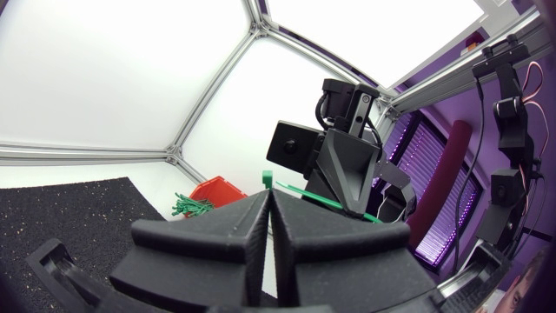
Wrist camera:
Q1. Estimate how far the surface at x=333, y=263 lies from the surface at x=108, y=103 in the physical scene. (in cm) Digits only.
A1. 61.9

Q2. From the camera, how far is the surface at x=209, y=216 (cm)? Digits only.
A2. 5.7

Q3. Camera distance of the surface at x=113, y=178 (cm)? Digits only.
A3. 42.1

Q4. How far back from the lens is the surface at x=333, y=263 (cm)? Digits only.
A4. 3.7

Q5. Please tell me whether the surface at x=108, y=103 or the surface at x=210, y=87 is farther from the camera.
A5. surface at x=210, y=87

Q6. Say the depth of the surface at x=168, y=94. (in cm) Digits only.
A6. 64.9

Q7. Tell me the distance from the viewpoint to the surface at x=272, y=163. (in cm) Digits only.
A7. 82.4

